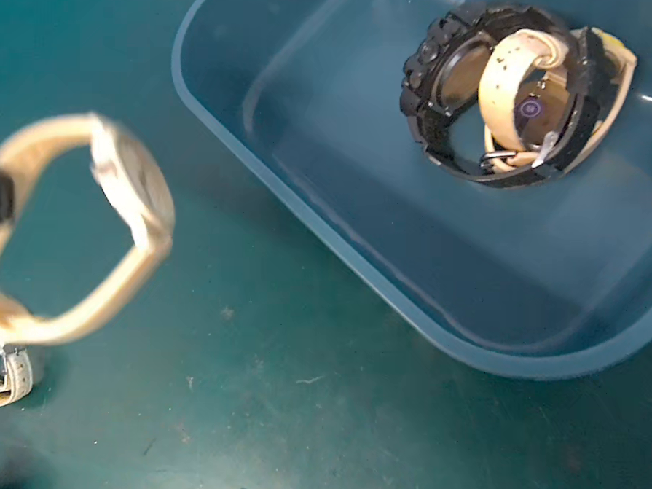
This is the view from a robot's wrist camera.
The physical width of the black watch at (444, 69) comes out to 0.082 meters.
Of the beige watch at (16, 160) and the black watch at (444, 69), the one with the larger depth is the black watch.
